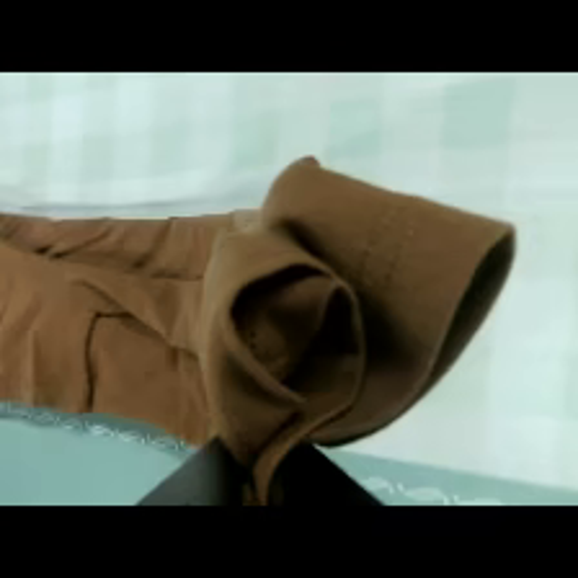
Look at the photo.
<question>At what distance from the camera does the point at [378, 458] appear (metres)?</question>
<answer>0.383 m</answer>
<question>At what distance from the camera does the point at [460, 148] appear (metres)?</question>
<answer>0.358 m</answer>
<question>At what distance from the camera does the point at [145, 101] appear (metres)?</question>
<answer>0.482 m</answer>
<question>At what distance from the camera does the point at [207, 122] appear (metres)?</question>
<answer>0.451 m</answer>
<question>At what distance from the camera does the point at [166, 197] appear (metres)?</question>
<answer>0.470 m</answer>
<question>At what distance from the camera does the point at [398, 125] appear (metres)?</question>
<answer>0.377 m</answer>
